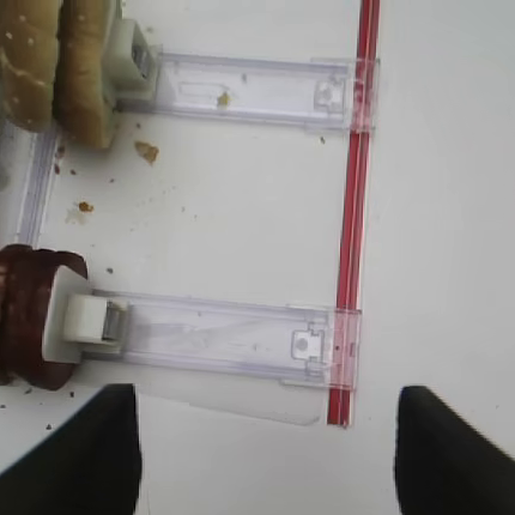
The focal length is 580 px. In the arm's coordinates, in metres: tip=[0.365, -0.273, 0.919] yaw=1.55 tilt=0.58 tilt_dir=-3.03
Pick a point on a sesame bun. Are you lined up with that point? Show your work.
Sesame bun: at (52, 54)
Where the gripper would land: (294, 404)
Gap right in the image ≈ -0.088 m
Gap up in the image ≈ 0.132 m
Image right, in the arm's axes = (cos(yaw), sin(yaw)) = (cos(1.55), sin(1.55)) = (0.021, 1.000)
Image up, in the arm's axes = (-sin(yaw), cos(yaw)) = (-1.000, 0.021)
Move = gap right · image right + gap up · image up = -0.088 · (0.021, 1.000) + 0.132 · (-1.000, 0.021) = (-0.134, -0.085) m
New position = tip + move = (0.365, -0.273) + (-0.134, -0.085) = (0.231, -0.358) m
Distance to move = √((-0.134)² + (-0.085)²) = 0.159 m
Lined up (within 0.02 m)? 0.159 ≥ 0.02, so no
